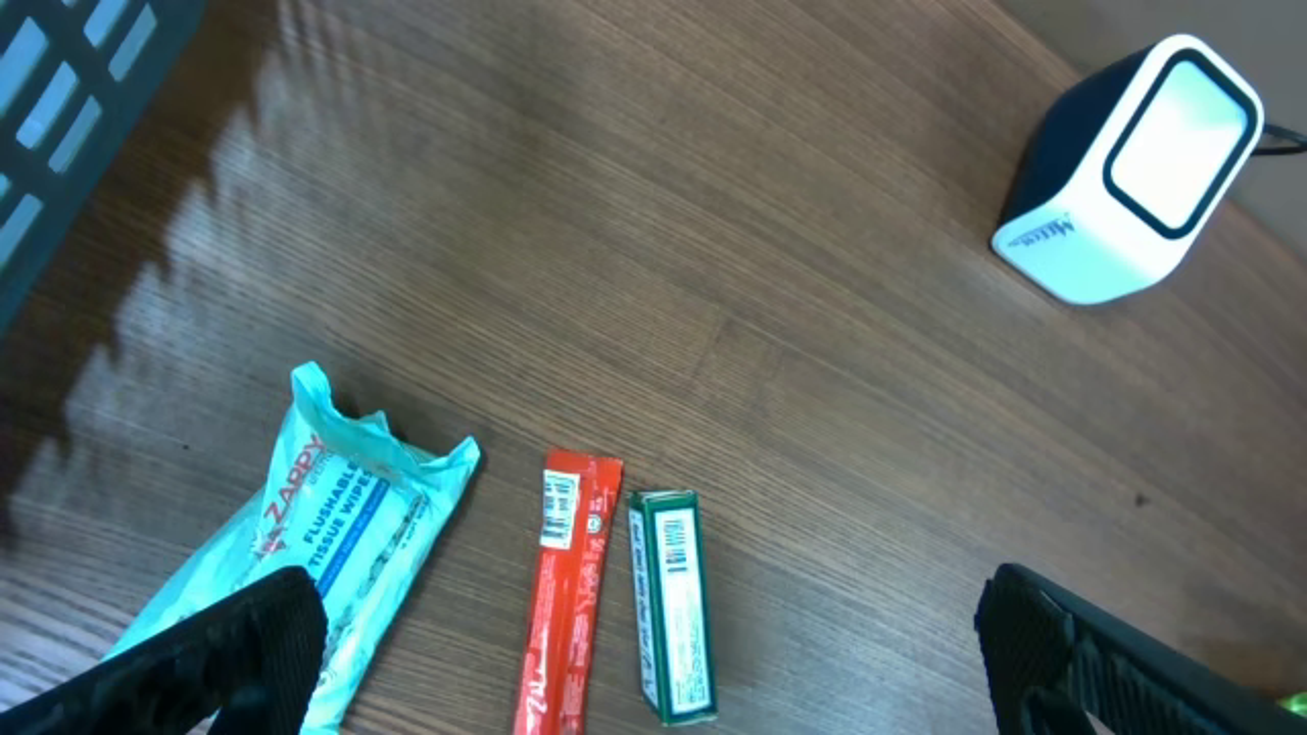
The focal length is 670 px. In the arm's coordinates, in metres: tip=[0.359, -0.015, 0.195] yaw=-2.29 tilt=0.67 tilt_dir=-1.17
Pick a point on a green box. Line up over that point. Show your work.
Green box: at (679, 676)
Where the gripper would land: (494, 503)
Gap right in the image ≈ 0.073 m
Gap up in the image ≈ -0.069 m
Image right, in the arm's axes = (cos(yaw), sin(yaw)) = (cos(-2.29), sin(-2.29)) = (-0.659, -0.752)
Image up, in the arm's axes = (-sin(yaw), cos(yaw)) = (0.752, -0.659)
Move = gap right × image right + gap up × image up = 0.073 × (-0.659, -0.752) + (-0.069) × (0.752, -0.659) = (-0.100, -0.009) m
Goal = tip + move = (0.359, -0.015) + (-0.100, -0.009) = (0.259, -0.024) m
Distance to move = √((-0.100)² + (-0.009)²) = 0.100 m
Lined up before the move (within 0.02 m)? 0.100 ≥ 0.02, so no
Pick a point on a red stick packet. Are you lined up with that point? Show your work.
Red stick packet: at (583, 478)
Where the gripper would land: (494, 503)
Gap right in the image ≈ 0.037 m
Gap up in the image ≈ 0.011 m
Image right, in the arm's axes = (cos(yaw), sin(yaw)) = (cos(-2.29), sin(-2.29)) = (-0.659, -0.752)
Image up, in the arm's axes = (-sin(yaw), cos(yaw)) = (0.752, -0.659)
Move = gap right × image right + gap up × image up = 0.037 × (-0.659, -0.752) + 0.011 × (0.752, -0.659) = (-0.016, -0.035) m
Goal = tip + move = (0.359, -0.015) + (-0.016, -0.035) = (0.343, -0.050) m
Distance to move = √((-0.016)² + (-0.035)²) = 0.038 m
Lined up (within 0.02 m)? 0.038 ≥ 0.02, so no
